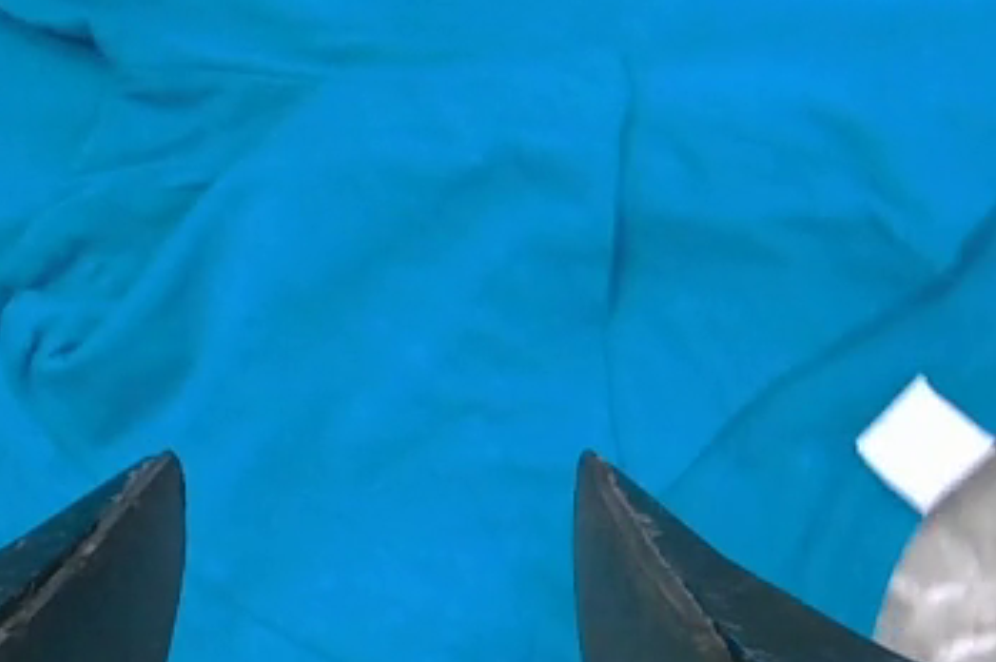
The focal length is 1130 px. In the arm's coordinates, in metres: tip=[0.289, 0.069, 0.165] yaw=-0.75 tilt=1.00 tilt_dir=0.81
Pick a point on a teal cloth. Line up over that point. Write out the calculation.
Teal cloth: pixel (12, 84)
Going straight down, the gripper lands at: (390, 486)
Error right in the image ≈ -0.105 m
Error up in the image ≈ 0.110 m
Image right, in the arm's axes = (cos(yaw), sin(yaw)) = (cos(-0.75), sin(-0.75)) = (0.732, -0.682)
Image up, in the arm's axes = (-sin(yaw), cos(yaw)) = (0.682, 0.732)
Move = error right × image right + error up × image up = -0.105 × (0.732, -0.682) + 0.110 × (0.682, 0.732) = (-0.002, 0.152) m
New position = tip + move = (0.289, 0.069) + (-0.002, 0.152) = (0.287, 0.221) m
Length of the move = √((-0.002)² + 0.152²) = 0.152 m
Lined up before the move (within 0.02 m)? 0.152 ≥ 0.02, so no
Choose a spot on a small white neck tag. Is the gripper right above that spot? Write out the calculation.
Small white neck tag: pixel (920, 446)
Going straight down, the gripper lands at: (390, 486)
Error right in the image ≈ 0.133 m
Error up in the image ≈ 0.011 m
Image right, in the arm's axes = (cos(yaw), sin(yaw)) = (cos(-0.75), sin(-0.75)) = (0.732, -0.682)
Image up, in the arm's axes = (-sin(yaw), cos(yaw)) = (0.682, 0.732)
Move = error right × image right + error up × image up = 0.133 × (0.732, -0.682) + 0.011 × (0.682, 0.732) = (0.105, -0.083) m
New position = tip + move = (0.289, 0.069) + (0.105, -0.083) = (0.394, -0.014) m
Length of the move = √(0.105² + (-0.083)²) = 0.134 m
Lined up (within 0.02 m)? 0.134 ≥ 0.02, so no
